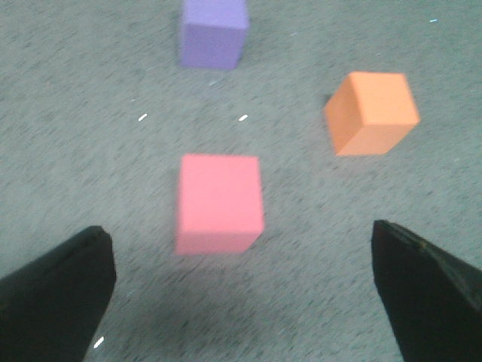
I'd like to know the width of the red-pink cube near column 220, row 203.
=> 2.4 inches
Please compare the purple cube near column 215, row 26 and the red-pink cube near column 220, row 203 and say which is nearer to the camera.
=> the red-pink cube
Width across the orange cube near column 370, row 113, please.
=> 3.7 inches
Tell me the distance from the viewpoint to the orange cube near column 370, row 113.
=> 13.6 inches
